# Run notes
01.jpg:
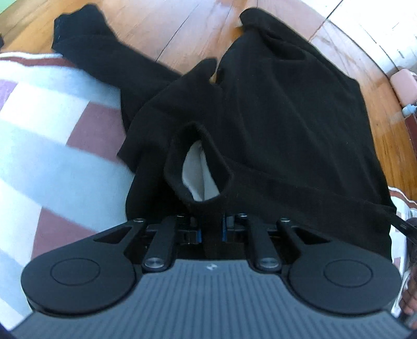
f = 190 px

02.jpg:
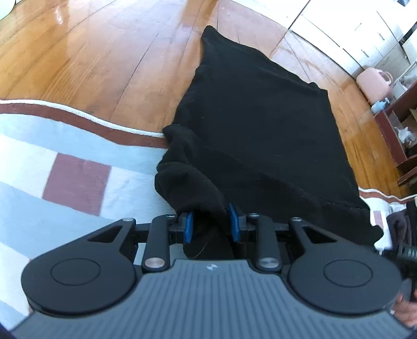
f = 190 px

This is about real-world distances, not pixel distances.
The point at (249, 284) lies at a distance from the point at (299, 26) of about 1362 millimetres.
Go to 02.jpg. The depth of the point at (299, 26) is 865 millimetres.
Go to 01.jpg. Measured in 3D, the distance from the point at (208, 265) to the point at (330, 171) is 239 millimetres.
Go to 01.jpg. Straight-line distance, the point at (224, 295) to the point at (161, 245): 37 millimetres.
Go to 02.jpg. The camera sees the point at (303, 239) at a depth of 77 millimetres.
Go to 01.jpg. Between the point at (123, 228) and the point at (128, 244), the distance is 19 millimetres.
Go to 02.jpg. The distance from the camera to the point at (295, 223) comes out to 95 millimetres.
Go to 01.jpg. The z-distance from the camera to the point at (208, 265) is 65 millimetres.
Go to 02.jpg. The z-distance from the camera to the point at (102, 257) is 61 millimetres.
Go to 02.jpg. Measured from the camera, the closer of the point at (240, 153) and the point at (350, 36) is the point at (240, 153).
